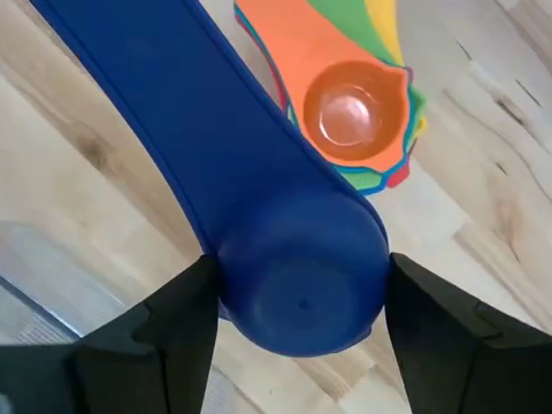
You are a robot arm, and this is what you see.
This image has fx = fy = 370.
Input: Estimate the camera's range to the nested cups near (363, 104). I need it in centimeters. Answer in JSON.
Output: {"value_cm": 23}
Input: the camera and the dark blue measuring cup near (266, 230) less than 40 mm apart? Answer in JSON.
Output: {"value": false}
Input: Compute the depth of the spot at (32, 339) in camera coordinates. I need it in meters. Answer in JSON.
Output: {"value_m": 0.27}
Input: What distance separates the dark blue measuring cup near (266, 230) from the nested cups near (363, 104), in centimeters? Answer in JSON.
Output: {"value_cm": 16}
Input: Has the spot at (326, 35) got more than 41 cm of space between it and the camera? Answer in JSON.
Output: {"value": false}
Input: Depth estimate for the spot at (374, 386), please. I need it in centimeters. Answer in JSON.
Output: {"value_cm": 29}
